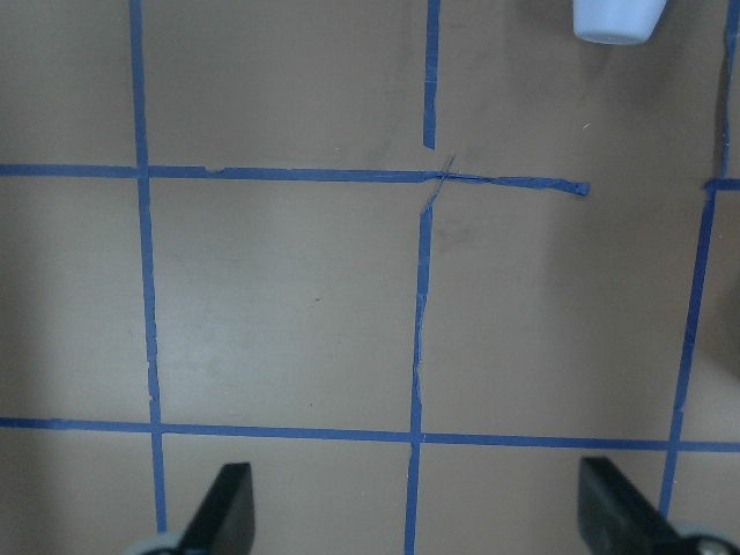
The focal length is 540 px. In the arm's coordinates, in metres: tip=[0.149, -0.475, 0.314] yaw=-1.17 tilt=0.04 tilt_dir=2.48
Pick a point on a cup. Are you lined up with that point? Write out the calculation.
Cup: at (619, 16)
Spot straight below the gripper: (398, 295)
Offset right in the picture ≈ 0.159 m
Offset up in the picture ≈ 0.207 m
Picture right, in the arm's axes = (cos(yaw), sin(yaw)) = (cos(-1.17), sin(-1.17)) = (0.390, -0.921)
Picture up, in the arm's axes = (-sin(yaw), cos(yaw)) = (0.921, 0.390)
Move = offset right × picture right + offset up × picture up = 0.159 × (0.390, -0.921) + 0.207 × (0.921, 0.390) = (0.253, -0.066) m
Target = tip + move = (0.149, -0.475) + (0.253, -0.066) = (0.402, -0.541) m
Distance to move = √(0.253² + (-0.066)²) = 0.261 m
Lined up (within 0.02 m)? 0.261 ≥ 0.02, so no
